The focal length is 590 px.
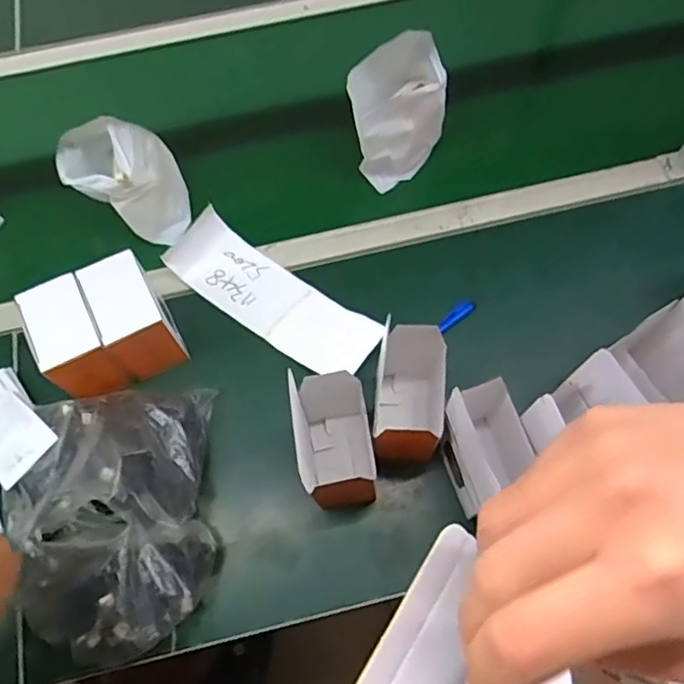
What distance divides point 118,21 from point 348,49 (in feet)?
1.47

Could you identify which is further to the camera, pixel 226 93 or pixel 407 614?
pixel 226 93

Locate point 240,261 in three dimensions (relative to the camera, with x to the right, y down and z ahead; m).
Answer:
(-0.128, -0.102, 0.751)

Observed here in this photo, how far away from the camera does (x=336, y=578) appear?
2.025 ft

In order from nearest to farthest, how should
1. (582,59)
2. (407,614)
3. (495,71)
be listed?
(407,614) → (582,59) → (495,71)

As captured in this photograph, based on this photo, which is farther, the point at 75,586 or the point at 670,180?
the point at 670,180

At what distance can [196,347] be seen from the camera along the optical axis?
0.74 meters

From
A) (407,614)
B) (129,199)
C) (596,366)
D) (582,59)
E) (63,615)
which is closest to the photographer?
(407,614)

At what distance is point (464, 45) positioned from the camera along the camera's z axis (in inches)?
38.96

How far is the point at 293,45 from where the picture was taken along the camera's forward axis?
1042mm

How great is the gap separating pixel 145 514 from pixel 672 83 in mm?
804

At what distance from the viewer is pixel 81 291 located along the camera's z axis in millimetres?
618

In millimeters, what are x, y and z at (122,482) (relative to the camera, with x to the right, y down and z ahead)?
(-210, 135, 568)

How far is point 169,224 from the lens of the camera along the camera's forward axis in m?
0.75

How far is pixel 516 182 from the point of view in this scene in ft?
3.33

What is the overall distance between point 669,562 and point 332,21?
1047 mm

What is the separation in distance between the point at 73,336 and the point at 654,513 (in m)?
0.57

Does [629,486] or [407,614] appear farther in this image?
[407,614]

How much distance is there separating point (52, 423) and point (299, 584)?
1.029 ft

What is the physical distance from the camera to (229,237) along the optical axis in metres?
0.75

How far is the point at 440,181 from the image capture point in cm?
110.0

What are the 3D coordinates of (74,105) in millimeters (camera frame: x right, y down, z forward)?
(-478, -423, 1058)

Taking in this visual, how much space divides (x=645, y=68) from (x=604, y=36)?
0.277 ft
